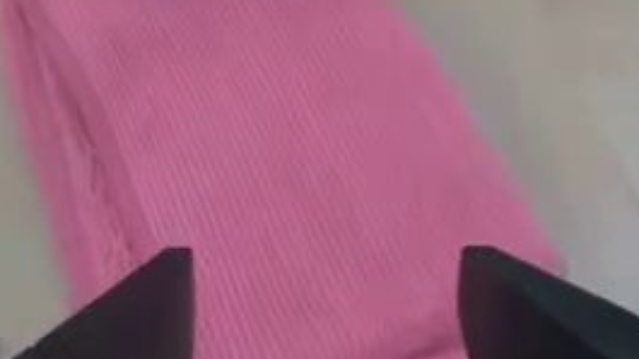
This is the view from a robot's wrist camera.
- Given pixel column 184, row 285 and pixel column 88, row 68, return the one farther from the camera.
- Pixel column 88, row 68.
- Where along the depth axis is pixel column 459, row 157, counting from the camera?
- Around 19.2 centimetres.
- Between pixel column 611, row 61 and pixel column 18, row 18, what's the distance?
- Around 16.6 centimetres.
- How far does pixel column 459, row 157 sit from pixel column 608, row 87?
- Around 5.3 centimetres.
